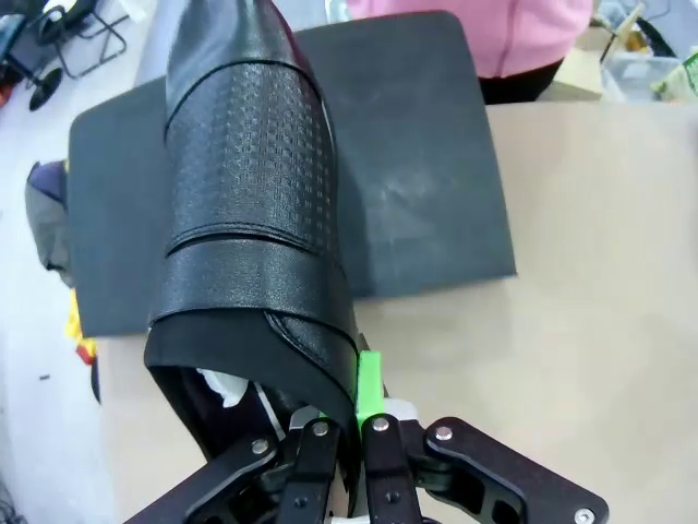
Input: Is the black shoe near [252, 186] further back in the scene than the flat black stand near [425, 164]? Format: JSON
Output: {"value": false}
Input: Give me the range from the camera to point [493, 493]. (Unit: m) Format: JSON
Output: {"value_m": 0.079}
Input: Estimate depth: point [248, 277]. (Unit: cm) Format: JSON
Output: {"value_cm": 10.8}
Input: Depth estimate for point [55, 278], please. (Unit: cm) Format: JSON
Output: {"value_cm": 158.5}
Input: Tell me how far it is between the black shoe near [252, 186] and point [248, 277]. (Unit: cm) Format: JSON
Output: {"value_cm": 3.1}
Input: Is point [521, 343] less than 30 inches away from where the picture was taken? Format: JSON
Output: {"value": true}
